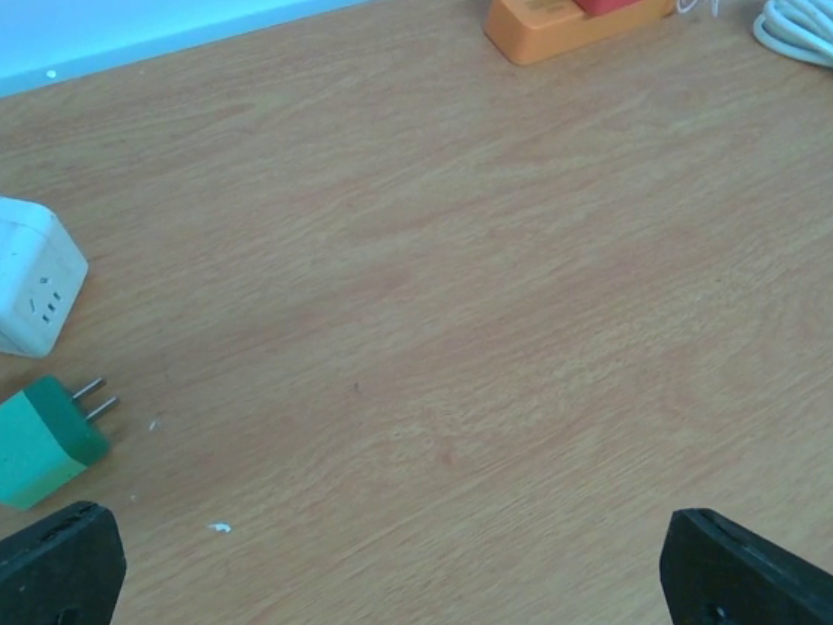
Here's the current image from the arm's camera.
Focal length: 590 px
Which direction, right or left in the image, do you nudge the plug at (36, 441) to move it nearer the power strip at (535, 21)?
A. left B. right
B
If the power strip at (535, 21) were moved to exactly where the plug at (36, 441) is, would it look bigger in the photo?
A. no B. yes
B
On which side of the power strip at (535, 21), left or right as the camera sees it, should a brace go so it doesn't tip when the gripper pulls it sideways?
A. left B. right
A
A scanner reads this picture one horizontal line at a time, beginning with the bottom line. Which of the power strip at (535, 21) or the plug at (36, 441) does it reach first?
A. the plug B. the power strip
A
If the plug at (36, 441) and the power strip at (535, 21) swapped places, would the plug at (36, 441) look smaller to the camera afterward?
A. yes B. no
A
